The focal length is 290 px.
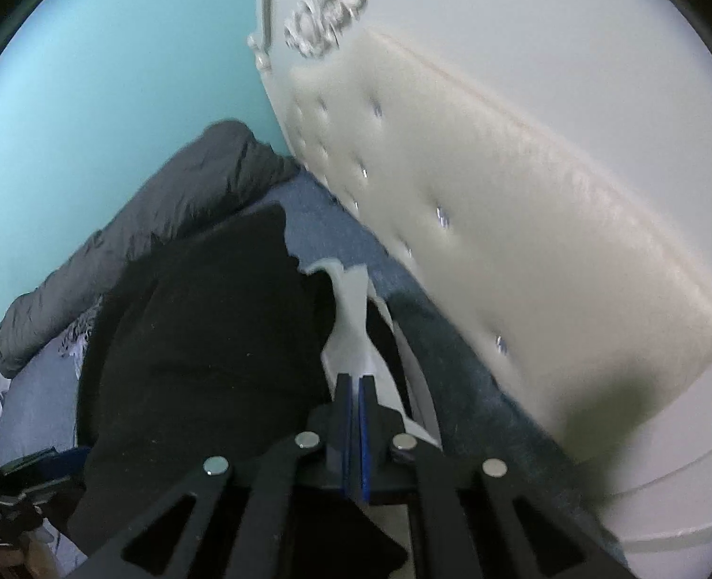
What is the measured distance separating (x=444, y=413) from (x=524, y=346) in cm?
13.2

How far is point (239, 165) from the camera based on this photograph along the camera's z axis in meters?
0.76

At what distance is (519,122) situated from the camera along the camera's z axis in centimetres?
14.8

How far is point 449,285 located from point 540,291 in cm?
15.1

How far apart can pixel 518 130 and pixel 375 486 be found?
20.7cm

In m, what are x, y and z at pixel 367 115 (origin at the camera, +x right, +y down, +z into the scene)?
(0.015, -0.232, 0.340)

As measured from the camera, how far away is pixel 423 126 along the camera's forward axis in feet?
0.79

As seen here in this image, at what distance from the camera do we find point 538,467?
0.22 meters

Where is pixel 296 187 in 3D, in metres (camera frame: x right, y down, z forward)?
(-0.180, -0.311, 0.840)

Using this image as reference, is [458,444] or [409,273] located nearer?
[458,444]

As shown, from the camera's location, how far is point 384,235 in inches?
19.58

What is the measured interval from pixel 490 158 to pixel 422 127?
0.296 feet

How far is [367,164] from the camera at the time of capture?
1.357 feet

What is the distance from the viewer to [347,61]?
322mm

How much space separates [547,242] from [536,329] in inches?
2.98

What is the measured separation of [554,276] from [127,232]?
44.36 inches

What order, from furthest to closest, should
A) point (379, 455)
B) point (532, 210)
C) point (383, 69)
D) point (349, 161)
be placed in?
point (349, 161) > point (383, 69) > point (532, 210) > point (379, 455)

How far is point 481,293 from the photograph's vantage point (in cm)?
26.6

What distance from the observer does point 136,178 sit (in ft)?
2.88

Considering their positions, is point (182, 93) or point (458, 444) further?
point (182, 93)

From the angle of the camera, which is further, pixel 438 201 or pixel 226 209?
pixel 226 209

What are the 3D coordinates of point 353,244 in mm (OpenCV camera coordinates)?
(-4, -89, 576)

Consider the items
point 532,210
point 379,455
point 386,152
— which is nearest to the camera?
point 379,455
